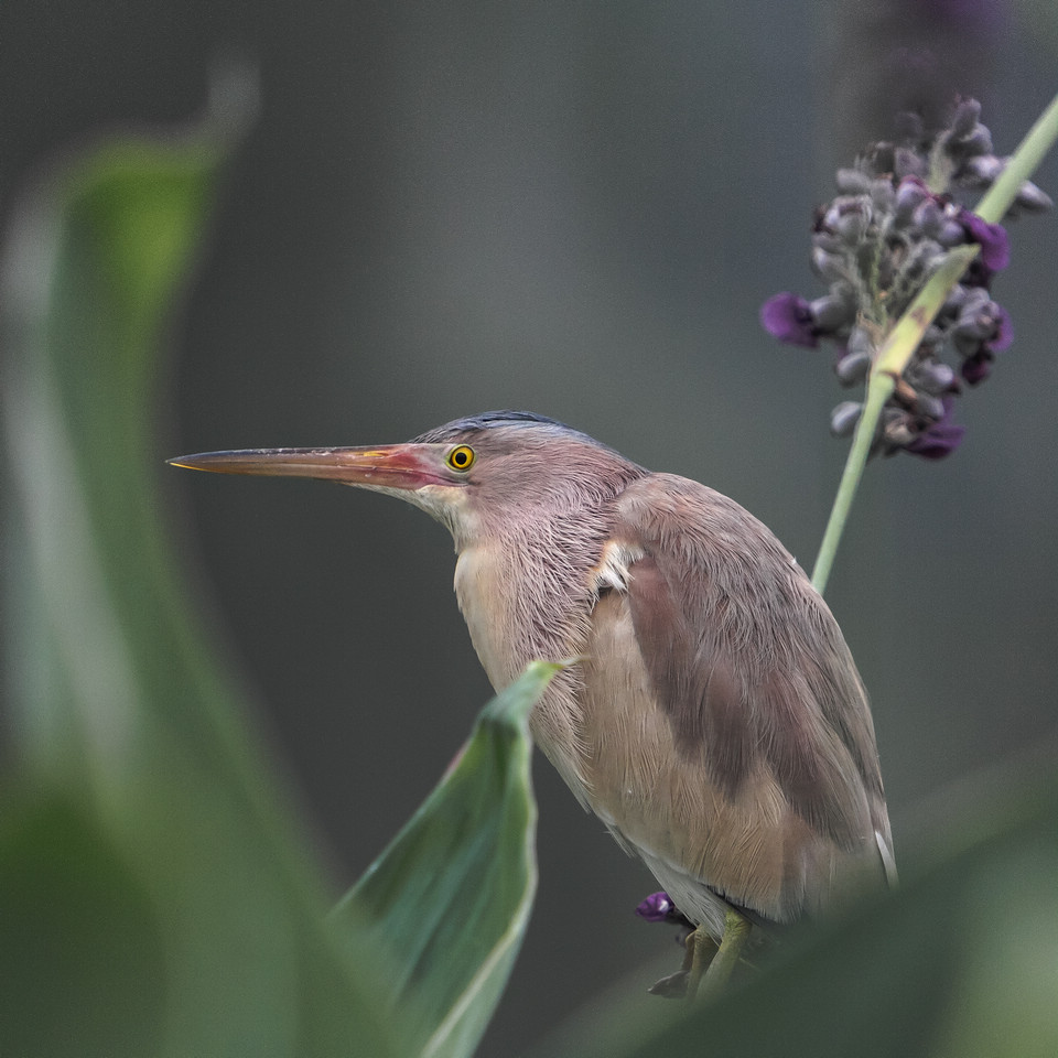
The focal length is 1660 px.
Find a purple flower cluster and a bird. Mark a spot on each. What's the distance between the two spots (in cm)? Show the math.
Purple flower cluster: at (893, 271), depth ≈ 34.7 cm
Bird: at (654, 665), depth ≈ 34.2 cm
Difference in the image plane ≈ 9.6 cm
Depth difference = 34.7 - 34.2 = 0.5 cm
Straight-line distance = sqrt(difference in the image plane^2 + depth difference^2) = sqrt(9.6^2 + 0.5^2) = 9.6 cm
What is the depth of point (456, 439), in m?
0.361
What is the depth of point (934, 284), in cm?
33.6
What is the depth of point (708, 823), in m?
0.347
